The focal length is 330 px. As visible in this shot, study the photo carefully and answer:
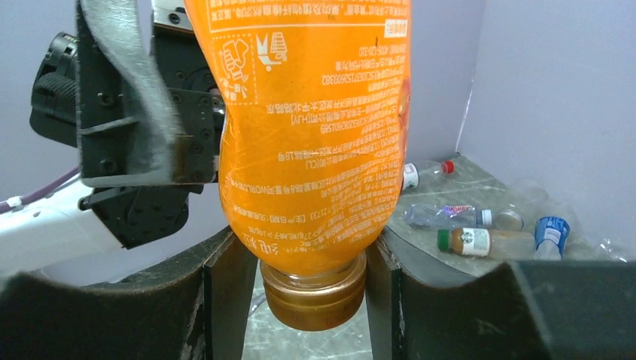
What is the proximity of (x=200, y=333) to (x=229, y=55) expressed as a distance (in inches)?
2.49

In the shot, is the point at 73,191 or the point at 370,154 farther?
the point at 73,191

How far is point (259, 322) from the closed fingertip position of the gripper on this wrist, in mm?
514

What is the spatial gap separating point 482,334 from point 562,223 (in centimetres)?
72.2

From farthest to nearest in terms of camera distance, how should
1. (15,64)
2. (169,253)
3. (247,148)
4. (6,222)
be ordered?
(169,253) > (15,64) > (6,222) > (247,148)

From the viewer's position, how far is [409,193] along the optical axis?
0.808 metres

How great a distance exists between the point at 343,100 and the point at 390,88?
1.6 cm

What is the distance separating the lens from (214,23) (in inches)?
2.92

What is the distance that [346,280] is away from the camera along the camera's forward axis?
0.350 ft

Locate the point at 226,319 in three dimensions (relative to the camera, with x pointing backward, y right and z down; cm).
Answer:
(-9.1, -2.7, 4.0)

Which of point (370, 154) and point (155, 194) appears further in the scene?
point (155, 194)

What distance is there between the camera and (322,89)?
76 millimetres

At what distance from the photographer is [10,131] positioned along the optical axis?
1.537ft

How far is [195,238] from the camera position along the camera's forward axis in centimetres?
72.5

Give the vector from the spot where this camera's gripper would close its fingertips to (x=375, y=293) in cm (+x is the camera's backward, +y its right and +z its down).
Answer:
(5.1, 2.1, 1.6)

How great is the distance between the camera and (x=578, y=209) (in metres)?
0.652

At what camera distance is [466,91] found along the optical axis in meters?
0.825

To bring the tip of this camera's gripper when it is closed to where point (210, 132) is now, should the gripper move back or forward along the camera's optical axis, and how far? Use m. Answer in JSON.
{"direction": "forward", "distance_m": 0.026}

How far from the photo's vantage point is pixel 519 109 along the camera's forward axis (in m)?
0.713

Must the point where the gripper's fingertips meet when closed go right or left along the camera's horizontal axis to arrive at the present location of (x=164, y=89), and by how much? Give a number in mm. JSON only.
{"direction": "left", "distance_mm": 50}

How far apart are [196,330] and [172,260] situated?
2.7cm

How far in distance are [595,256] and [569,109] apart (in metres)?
0.279

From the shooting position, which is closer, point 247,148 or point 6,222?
point 247,148

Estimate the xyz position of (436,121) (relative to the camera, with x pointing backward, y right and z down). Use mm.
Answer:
(-836, 289, -148)

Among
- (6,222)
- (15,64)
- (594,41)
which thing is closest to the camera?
(6,222)

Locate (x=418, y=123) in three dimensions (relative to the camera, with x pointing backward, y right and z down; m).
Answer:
(-0.813, 0.238, -0.138)

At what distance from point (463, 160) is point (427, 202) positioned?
201mm
